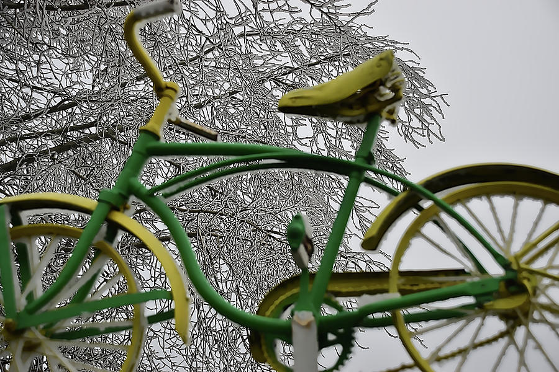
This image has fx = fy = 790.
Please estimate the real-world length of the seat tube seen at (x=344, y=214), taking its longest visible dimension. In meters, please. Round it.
about 0.4 metres
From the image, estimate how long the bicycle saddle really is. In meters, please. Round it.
about 0.3 metres
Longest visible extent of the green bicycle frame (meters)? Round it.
about 1.1 metres
